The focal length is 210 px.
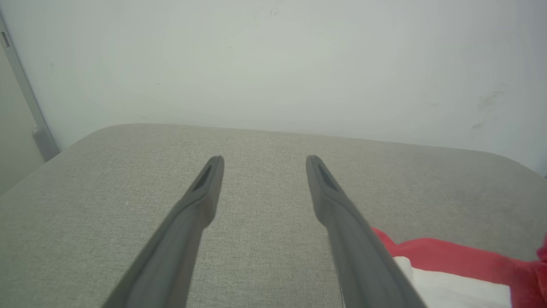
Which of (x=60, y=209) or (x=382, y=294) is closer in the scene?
(x=382, y=294)

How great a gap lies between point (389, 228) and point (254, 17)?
0.551 meters

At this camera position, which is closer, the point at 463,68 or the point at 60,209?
the point at 60,209

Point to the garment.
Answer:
(444,256)

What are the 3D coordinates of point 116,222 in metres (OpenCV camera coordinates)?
(-0.190, 0.094, 0.252)

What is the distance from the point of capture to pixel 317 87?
2.065ft

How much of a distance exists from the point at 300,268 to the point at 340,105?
53.8cm

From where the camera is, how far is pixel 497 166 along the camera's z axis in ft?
1.522

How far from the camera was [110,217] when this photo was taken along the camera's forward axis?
256 mm

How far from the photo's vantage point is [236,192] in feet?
1.017

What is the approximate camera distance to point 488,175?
0.422 meters

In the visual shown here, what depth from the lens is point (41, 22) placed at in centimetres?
52.9

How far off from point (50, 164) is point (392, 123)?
863 millimetres

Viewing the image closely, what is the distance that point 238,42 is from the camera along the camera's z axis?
0.565 meters

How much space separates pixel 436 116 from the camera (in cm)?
67.9

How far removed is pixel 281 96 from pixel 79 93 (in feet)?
2.049

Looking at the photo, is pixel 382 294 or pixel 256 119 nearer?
pixel 382 294

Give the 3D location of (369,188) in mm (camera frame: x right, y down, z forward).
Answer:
(161, 71, 344)
